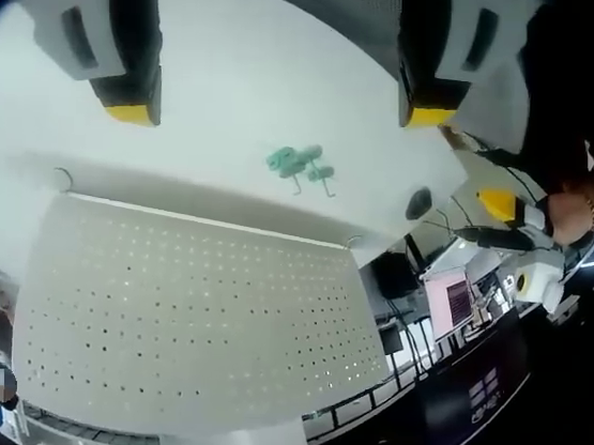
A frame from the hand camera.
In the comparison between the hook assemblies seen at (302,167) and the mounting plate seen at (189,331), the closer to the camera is the mounting plate.
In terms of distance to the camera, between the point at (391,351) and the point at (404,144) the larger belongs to the point at (391,351).
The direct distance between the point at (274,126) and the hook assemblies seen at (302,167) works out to 9.0 centimetres.
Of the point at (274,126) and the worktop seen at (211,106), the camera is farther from the point at (274,126).
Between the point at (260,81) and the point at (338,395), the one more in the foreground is the point at (260,81).
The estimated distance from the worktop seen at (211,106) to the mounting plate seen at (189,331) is 30.7 centimetres.
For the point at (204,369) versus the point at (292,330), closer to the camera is the point at (204,369).
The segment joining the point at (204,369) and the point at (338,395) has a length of 24.5 centimetres.
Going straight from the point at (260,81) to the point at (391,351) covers 315.0 centimetres.
